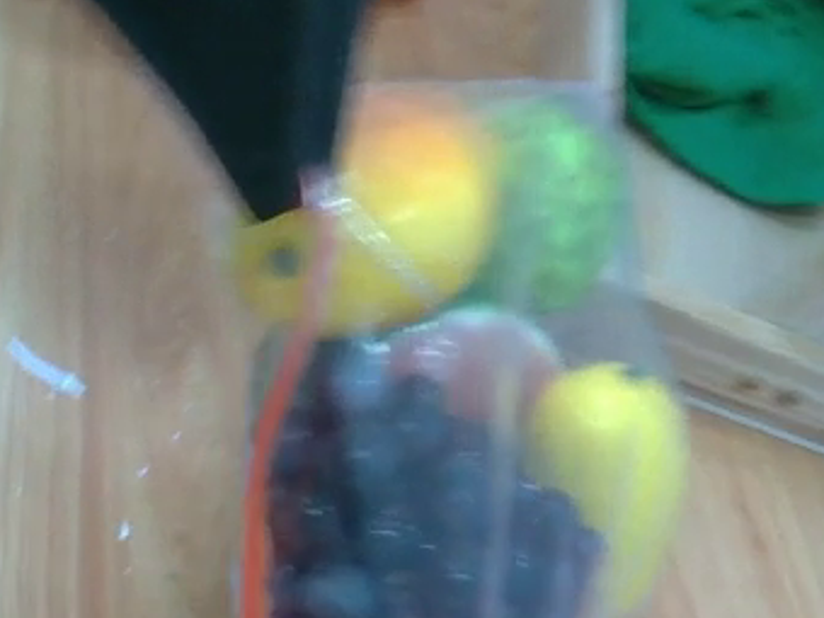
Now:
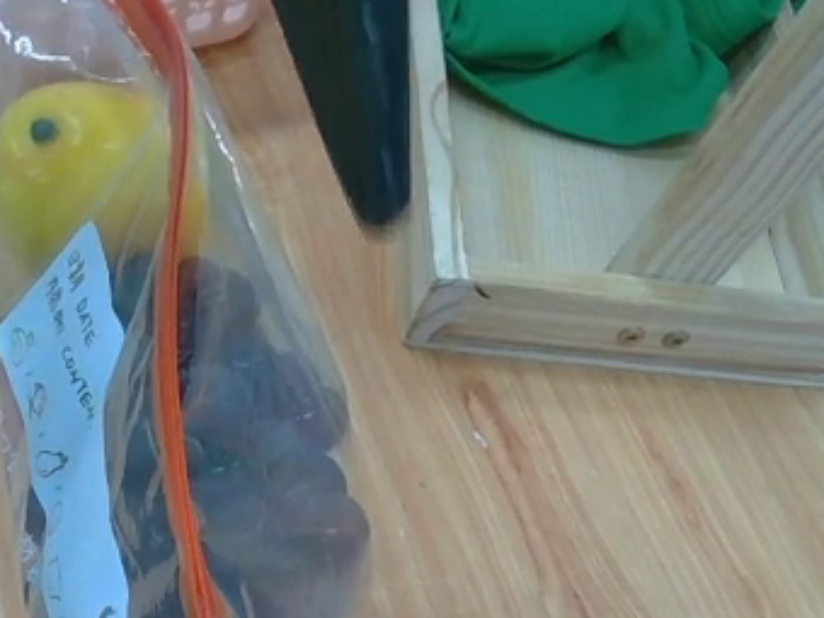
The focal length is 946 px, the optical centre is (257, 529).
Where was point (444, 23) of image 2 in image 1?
[624, 30]
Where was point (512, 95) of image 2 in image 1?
[664, 126]
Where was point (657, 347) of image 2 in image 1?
[769, 403]
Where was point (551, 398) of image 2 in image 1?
hidden
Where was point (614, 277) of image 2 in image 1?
[749, 319]
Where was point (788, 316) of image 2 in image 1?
out of view
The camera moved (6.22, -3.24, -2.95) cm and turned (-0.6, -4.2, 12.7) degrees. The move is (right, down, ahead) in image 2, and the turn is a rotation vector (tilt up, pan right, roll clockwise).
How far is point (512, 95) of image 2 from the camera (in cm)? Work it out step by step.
In image 1: (664, 126)
Lens distortion: small
Without the rotation = (664, 126) rotated by (0.6, 4.2, -12.7) degrees = (646, 11)
Parallax in x = 646 − 512 = 134 px
Pixels from centre = 646 − 257 = 389 px
Depth = (focal length × move right − pixels from centre × move ahead) ÷ parallax = (946 × 6.22 − 389 × (-2.95)) ÷ 134 = (5884.12 − (-1147.55)) ÷ 134 = 7031.67 ÷ 134 = 52.5 cm
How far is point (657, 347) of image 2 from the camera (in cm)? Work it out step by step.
In image 1: (769, 403)
Lens distortion: small
Without the rotation = (769, 403) rotated by (0.6, 4.2, -12.7) degrees = (819, 265)
Parallax in x = 819 − 657 = 162 px
Pixels from centre = 819 − 257 = 562 px
Depth = (focal length × move right − pixels from centre × move ahead) ÷ parallax = (946 × 6.22 − 562 × (-2.95)) ÷ 162 = (5884.12 − (-1657.9)) ÷ 162 = 7542.02 ÷ 162 = 46.6 cm
